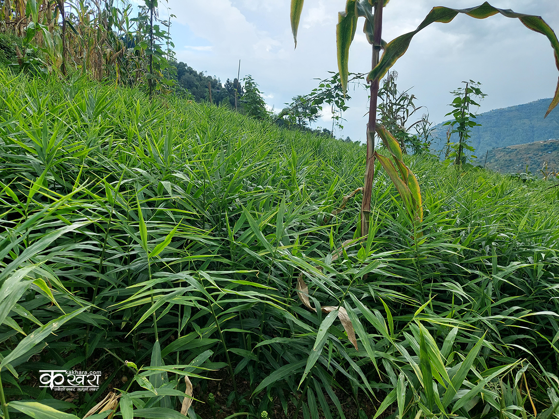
Question: Measured side to side, is the yellowing corn leaf at pixel (406,174) larger than 30 millimeters? True or false?
Answer: true

Question: Which is further off, the green leaf at pixel (426,371) or the yellowing corn leaf at pixel (406,174)?
Answer: the yellowing corn leaf

